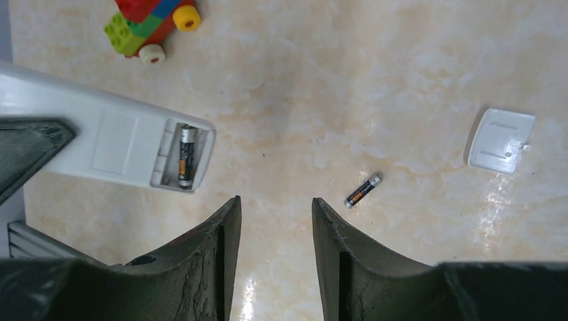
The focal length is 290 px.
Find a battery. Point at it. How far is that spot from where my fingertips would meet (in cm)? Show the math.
Where the fingertips would meet: at (276, 202), depth ≈ 14.9 cm
Battery: at (375, 180), depth ≈ 26.8 cm
Ahead = object depth − fingertip depth = 26.8 − 14.9 = 11.9 cm
Right of the fingertips ≈ 8.8 cm
Down from the fingertips ≈ -0.4 cm
Straight-line distance = √(ahead² + right² + down²) = √(11.9² + 8.8² + (-0.4)²) = 14.8 cm
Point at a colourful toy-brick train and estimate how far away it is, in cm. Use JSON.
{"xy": [145, 20], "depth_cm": 29.3}
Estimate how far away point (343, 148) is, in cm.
28.1
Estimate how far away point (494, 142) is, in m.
0.23
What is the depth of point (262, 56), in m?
0.30
